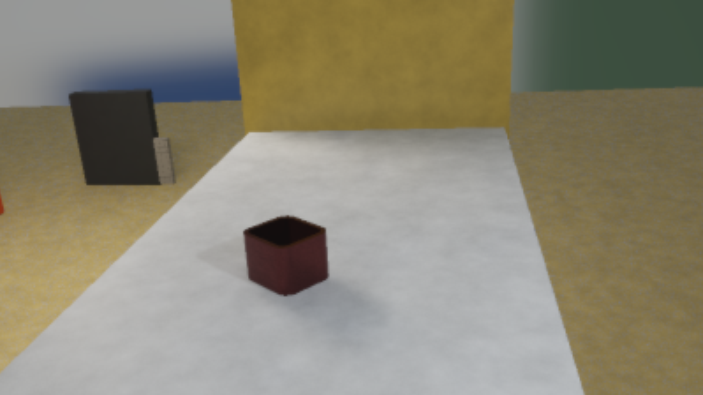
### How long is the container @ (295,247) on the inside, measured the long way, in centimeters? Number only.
7.8

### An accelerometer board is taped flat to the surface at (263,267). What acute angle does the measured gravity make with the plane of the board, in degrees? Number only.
0

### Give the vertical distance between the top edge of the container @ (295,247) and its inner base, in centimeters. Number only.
5.9

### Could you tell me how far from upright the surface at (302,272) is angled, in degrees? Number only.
0

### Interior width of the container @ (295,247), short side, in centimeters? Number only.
7.0

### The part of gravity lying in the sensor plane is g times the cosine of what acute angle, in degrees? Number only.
20

